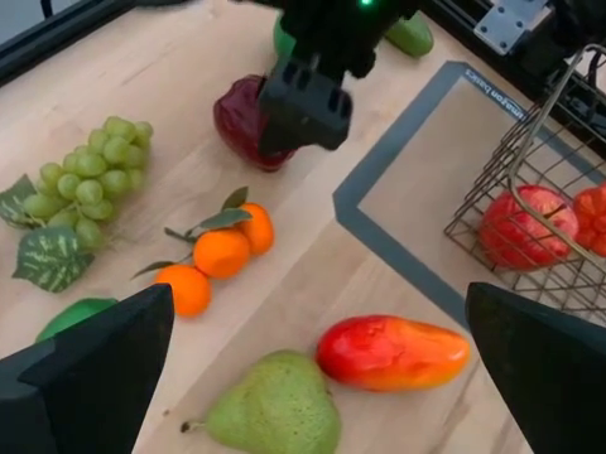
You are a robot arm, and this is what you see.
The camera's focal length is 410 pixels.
fingertips → the red apple at (523, 247): 32.7cm
